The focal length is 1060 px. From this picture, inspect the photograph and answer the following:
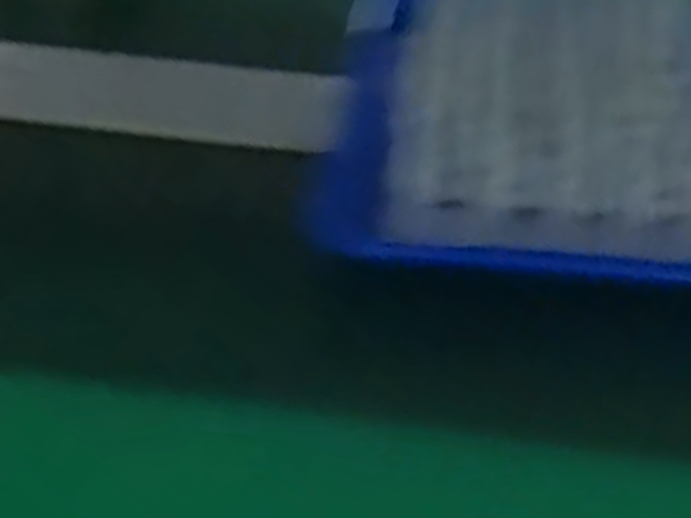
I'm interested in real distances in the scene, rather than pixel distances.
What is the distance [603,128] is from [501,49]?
0.386 feet

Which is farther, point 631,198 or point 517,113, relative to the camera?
point 517,113

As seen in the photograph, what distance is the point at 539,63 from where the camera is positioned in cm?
65.6

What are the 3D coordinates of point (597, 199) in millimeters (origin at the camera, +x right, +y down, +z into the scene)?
(136, -32, 570)

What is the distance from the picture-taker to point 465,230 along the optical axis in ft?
1.938

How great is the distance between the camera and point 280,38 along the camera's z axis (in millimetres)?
1605

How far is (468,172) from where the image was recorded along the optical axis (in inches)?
23.20

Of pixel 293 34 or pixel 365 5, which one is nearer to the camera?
pixel 365 5

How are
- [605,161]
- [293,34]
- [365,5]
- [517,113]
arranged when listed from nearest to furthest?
[605,161] → [517,113] → [365,5] → [293,34]

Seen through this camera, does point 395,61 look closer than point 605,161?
No

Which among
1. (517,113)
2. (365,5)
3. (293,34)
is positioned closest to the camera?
(517,113)

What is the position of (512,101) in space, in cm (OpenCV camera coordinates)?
(10.0, -9.4, 63.6)

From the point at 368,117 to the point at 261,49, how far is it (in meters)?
1.032

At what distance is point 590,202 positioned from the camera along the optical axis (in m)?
0.571

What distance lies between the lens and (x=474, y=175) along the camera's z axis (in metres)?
0.589

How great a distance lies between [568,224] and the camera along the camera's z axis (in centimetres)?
57.5

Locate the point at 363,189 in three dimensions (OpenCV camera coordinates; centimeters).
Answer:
(1.1, -4.0, 61.3)

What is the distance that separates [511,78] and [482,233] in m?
0.116

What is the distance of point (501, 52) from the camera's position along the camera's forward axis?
0.664 meters

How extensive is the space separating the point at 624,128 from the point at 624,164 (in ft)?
0.068

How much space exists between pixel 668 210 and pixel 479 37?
177 mm

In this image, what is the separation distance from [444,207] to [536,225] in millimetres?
53

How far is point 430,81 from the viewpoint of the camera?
0.642 meters
